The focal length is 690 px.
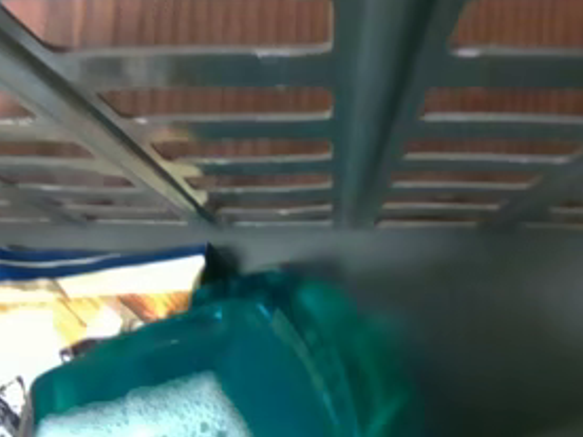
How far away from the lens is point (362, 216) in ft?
0.531

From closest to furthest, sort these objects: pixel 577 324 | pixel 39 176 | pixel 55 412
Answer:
pixel 55 412 < pixel 39 176 < pixel 577 324

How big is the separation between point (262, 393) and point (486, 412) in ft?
0.423

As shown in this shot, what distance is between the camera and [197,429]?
67 mm

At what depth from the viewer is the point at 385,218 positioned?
0.169 metres

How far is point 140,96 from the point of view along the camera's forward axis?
0.076m

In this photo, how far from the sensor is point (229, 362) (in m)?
0.075

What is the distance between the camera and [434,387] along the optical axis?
185 millimetres

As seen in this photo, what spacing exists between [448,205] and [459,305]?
0.050 meters

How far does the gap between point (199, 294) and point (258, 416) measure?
10.8 centimetres

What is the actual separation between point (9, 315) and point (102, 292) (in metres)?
0.023

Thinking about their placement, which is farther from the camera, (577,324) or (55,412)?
(577,324)

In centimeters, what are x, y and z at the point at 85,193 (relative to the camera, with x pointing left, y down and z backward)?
(4.1, -0.5, -13.6)

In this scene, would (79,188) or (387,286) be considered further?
(387,286)

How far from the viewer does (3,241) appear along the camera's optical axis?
187mm

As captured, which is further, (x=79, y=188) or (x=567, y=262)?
(x=567, y=262)

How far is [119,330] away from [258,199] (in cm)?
5.3

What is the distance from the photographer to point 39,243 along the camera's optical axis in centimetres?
18.7

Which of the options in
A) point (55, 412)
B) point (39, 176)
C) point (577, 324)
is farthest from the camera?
point (577, 324)

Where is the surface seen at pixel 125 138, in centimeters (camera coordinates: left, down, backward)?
(2.3, -1.1, -9.5)

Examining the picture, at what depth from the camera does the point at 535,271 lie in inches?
7.24

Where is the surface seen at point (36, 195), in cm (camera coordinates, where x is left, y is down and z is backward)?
(5.2, -0.5, -14.1)
